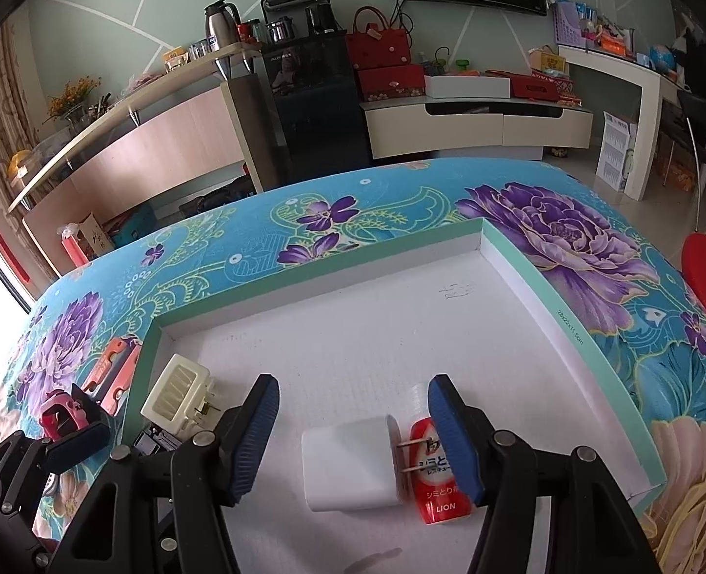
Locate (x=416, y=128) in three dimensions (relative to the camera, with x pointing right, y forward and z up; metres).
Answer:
(0.271, 1.139, 0.683)

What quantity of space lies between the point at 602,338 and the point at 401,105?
120.9cm

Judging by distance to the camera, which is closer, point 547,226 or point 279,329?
point 279,329

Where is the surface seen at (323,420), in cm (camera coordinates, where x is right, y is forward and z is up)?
(-1.7, 16.0, -7.7)

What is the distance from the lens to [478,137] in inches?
46.28

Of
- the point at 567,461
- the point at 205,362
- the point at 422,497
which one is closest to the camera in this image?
the point at 567,461

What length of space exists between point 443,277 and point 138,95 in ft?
3.441

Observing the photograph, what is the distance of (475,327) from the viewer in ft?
0.611

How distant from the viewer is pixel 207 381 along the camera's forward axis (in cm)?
17.1

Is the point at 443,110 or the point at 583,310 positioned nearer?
the point at 583,310

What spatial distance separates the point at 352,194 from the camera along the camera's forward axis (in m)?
0.335

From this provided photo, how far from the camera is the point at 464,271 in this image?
0.734 feet

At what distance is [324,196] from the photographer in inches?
13.55

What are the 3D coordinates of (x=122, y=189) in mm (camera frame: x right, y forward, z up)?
(-1255, 1218, 558)

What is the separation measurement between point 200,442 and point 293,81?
3.987 ft

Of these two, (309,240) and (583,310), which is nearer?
(583,310)

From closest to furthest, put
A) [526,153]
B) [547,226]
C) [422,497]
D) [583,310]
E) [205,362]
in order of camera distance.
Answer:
[422,497] → [583,310] → [205,362] → [547,226] → [526,153]

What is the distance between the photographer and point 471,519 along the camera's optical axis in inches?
4.07

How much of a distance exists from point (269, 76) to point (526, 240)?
3.670 feet

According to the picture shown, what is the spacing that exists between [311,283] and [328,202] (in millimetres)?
141

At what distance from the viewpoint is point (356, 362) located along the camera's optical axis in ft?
0.609

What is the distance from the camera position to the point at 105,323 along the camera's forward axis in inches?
10.68

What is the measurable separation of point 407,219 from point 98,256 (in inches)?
60.97
